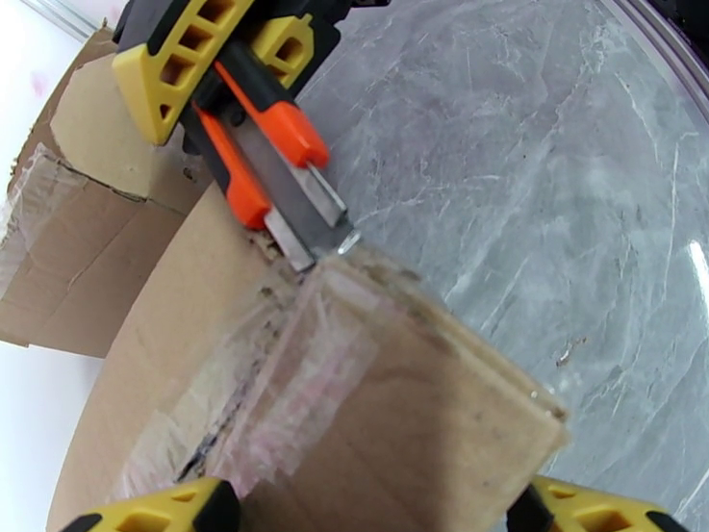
Operator: Within 4 centimetres, is the end effector aimed at the orange knife at (302, 137)? True or false?
Robot: False
Operator: How far ahead of the fingertips is the orange knife at (302, 137), measured along the gripper's pointing direction, in cm?
Robot: Around 4.4 centimetres forward.
